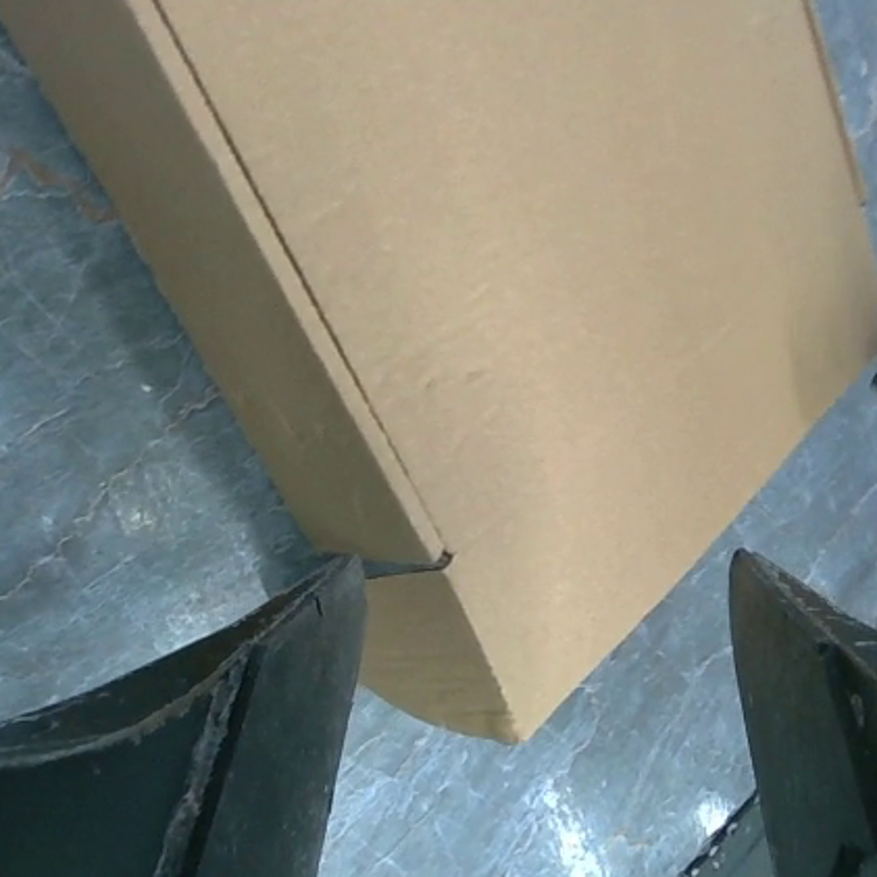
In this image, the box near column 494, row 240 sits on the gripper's left.
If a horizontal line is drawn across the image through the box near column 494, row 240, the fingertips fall below it.
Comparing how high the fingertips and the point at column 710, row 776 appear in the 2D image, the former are higher.
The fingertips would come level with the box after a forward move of 9.5 centimeters.
